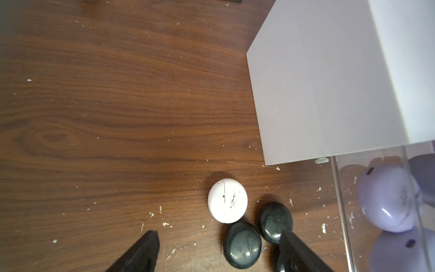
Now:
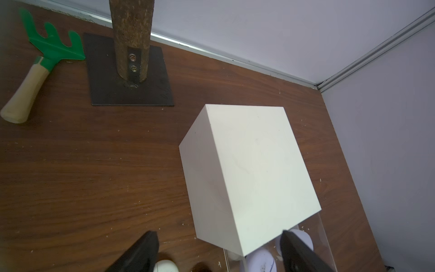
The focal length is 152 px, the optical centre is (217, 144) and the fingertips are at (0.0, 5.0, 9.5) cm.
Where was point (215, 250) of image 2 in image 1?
[286, 185]
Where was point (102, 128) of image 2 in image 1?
[160, 18]
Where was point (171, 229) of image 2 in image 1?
[236, 150]
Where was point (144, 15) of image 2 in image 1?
out of view
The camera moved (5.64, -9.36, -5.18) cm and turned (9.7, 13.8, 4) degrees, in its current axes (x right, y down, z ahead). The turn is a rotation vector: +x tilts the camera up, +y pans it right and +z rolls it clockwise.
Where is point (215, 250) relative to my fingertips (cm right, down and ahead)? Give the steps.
In image 1: (286, 185)
Lens distortion: small, but non-square pixels can throw off triangulation
Estimated depth: about 28.4 cm
Right of the camera: about -0.4 cm
Down from the camera: about 18.4 cm
From the fingertips = (right, down, depth) - fingertips = (-0.4, 18.4, 28.4) - (0.0, 5.0, 9.5) = (-0.4, 13.4, 18.9) cm
Is that point where the fingertips would close? no
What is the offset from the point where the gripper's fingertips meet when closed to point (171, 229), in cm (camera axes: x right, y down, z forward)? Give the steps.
In image 1: (236, 150)
Lens distortion: small, but non-square pixels can throw off triangulation
Estimated depth: about 26.2 cm
Right of the camera: about -7.9 cm
Down from the camera: about 13.6 cm
From the fingertips = (right, down, depth) - fingertips = (-7.9, 13.6, 26.2) - (0.0, 5.0, 9.5) = (-7.9, 8.6, 16.7) cm
Is that point where the fingertips would close? no
